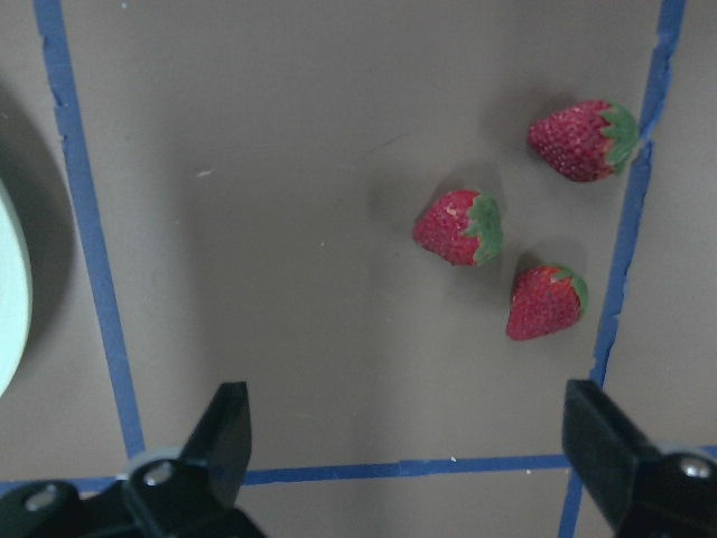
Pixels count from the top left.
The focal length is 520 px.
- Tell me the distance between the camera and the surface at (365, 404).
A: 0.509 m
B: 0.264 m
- B
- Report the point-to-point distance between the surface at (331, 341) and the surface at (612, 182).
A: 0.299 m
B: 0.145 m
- B
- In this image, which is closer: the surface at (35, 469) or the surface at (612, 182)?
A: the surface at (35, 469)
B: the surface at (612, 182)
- B
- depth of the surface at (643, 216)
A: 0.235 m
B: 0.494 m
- A
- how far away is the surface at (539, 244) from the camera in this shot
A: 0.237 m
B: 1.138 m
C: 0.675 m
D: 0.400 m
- A
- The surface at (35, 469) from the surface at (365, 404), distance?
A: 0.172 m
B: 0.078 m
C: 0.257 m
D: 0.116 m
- A
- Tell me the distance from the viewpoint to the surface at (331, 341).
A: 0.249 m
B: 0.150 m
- A
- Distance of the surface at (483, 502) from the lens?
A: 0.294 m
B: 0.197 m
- A
